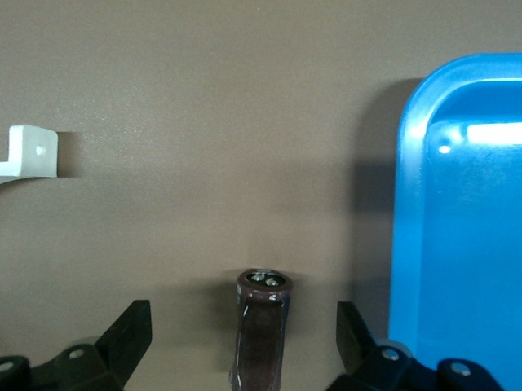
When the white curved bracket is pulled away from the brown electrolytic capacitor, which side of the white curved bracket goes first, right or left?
left

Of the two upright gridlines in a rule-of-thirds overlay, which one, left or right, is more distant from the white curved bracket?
right

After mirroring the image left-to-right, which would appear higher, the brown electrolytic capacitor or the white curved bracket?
the white curved bracket

